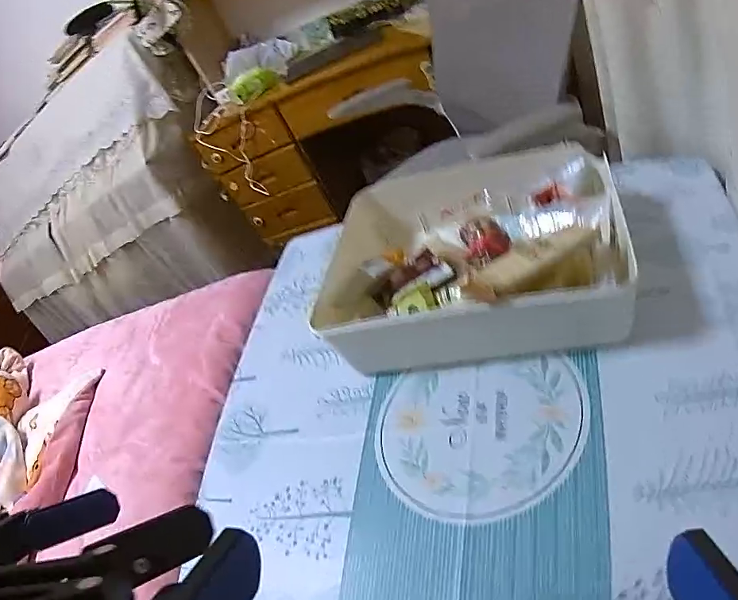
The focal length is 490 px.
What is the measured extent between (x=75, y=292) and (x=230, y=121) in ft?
3.750

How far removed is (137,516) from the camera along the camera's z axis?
0.731 m

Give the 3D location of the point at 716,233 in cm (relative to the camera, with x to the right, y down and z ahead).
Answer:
(38.5, -9.5, 45.0)

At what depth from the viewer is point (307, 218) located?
5.538ft

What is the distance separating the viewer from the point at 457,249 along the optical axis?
0.541 m

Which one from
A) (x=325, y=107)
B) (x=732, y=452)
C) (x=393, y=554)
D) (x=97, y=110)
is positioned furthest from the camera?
(x=97, y=110)

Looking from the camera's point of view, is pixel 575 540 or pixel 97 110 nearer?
pixel 575 540

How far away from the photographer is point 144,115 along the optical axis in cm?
148.0

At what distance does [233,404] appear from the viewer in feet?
1.972

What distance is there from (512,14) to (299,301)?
0.706 meters

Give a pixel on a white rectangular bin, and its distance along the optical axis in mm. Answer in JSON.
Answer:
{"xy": [484, 333], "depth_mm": 430}

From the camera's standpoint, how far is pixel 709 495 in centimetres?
28.2

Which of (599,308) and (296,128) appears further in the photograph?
(296,128)

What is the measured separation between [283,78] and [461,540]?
4.773 ft

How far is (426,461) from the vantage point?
0.420 meters

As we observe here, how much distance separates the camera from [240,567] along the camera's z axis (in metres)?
0.097

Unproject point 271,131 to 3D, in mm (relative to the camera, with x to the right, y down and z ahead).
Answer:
(-316, -526, 1440)

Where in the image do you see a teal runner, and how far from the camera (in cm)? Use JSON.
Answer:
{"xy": [478, 559], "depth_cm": 33.7}

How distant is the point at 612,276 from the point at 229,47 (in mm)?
1795
